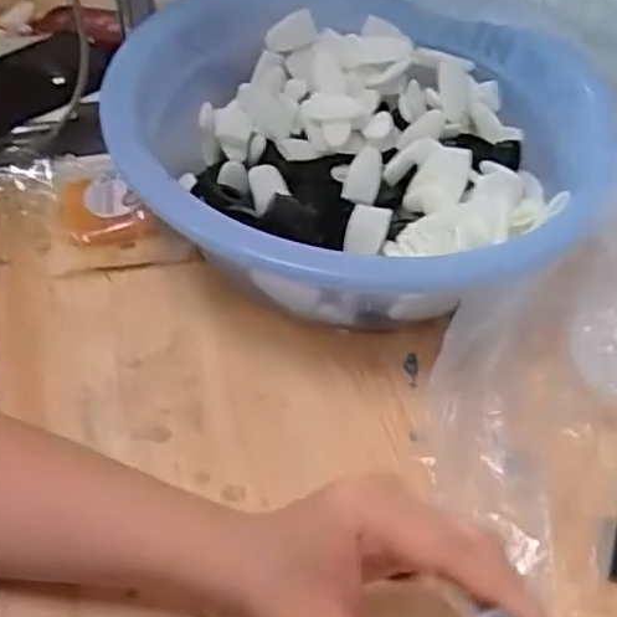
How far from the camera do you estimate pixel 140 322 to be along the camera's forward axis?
1.666ft

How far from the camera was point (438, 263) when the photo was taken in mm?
394

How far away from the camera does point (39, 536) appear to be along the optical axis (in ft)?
1.074

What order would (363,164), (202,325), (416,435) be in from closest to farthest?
(416,435) → (202,325) → (363,164)

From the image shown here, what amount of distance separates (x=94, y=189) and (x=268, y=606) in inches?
14.15

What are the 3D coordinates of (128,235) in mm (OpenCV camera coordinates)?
(-124, -50, 512)

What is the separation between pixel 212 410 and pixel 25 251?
192mm

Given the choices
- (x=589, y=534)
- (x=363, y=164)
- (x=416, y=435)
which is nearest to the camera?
(x=589, y=534)

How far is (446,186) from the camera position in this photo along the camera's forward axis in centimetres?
54.4

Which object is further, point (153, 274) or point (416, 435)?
point (153, 274)

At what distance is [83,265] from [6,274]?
0.171 feet

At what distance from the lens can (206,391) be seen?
470 mm

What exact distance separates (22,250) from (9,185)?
0.269 ft

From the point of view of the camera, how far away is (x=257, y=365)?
19.06 inches

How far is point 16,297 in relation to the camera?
0.518 meters

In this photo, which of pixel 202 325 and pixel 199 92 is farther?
pixel 199 92

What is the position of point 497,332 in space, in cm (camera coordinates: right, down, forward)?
(11.6, 1.4, 44.2)

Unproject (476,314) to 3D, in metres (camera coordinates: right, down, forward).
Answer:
(0.101, 0.004, 0.437)

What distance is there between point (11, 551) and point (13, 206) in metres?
0.326

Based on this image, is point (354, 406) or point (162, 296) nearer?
point (354, 406)

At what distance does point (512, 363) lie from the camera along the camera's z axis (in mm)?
446

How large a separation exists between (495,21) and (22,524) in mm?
515

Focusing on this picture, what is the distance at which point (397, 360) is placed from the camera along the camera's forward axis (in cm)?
49.1
